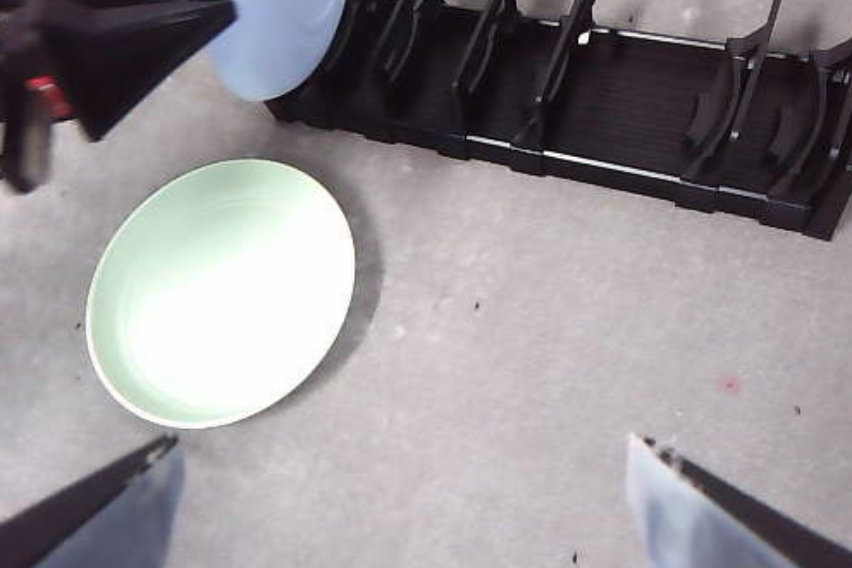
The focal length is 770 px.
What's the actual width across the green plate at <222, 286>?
19.7 centimeters

